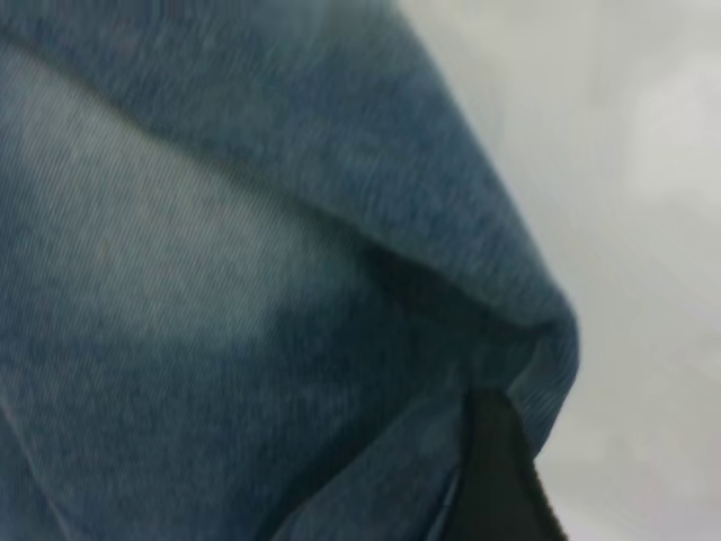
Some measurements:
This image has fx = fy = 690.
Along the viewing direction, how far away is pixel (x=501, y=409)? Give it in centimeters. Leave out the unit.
11.5
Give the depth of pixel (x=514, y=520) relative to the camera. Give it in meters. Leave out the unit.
0.085
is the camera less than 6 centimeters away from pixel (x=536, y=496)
No.
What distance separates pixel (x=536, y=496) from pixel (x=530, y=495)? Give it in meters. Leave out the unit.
0.002
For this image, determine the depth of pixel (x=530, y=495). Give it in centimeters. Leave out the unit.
9.2
